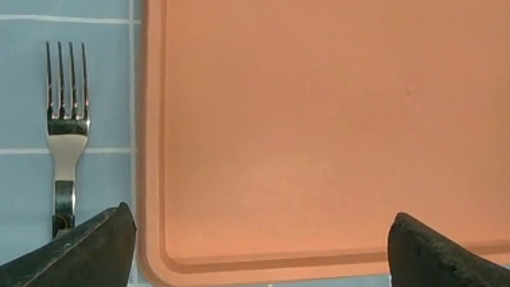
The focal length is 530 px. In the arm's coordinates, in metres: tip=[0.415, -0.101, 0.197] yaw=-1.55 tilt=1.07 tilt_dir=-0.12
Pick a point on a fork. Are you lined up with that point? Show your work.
Fork: pixel (67, 120)
Going straight down, the gripper lands at: (193, 239)
Error right in the picture ≈ -0.076 m
Error up in the picture ≈ 0.069 m
Picture right, in the arm's axes = (cos(yaw), sin(yaw)) = (cos(-1.55), sin(-1.55)) = (0.021, -1.000)
Picture up, in the arm's axes = (-sin(yaw), cos(yaw)) = (1.000, 0.021)
Move = error right * picture right + error up * picture up = -0.076 * (0.021, -1.000) + 0.069 * (1.000, 0.021) = (0.067, 0.077) m
Target = tip + move = (0.415, -0.101) + (0.067, 0.077) = (0.482, -0.024) m
Length of the move = sqrt(0.067^2 + 0.077^2) = 0.102 m
Lined up (within 0.02 m)? 0.102 >= 0.02, so no
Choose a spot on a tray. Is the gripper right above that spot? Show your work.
Tray: pixel (351, 69)
Going straight down, the gripper lands at: (193, 239)
Error right in the picture ≈ 0.099 m
Error up in the picture ≈ 0.110 m
Picture right, in the arm's axes = (cos(yaw), sin(yaw)) = (cos(-1.55), sin(-1.55)) = (0.021, -1.000)
Picture up, in the arm's axes = (-sin(yaw), cos(yaw)) = (1.000, 0.021)
Move = error right * picture right + error up * picture up = 0.099 * (0.021, -1.000) + 0.110 * (1.000, 0.021) = (0.112, -0.097) m
Target = tip + move = (0.415, -0.101) + (0.112, -0.097) = (0.527, -0.198) m
Length of the move = sqrt(0.112^2 + (-0.097)^2) = 0.148 m
Lined up (within 0.02 m)? 0.148 >= 0.02, so no
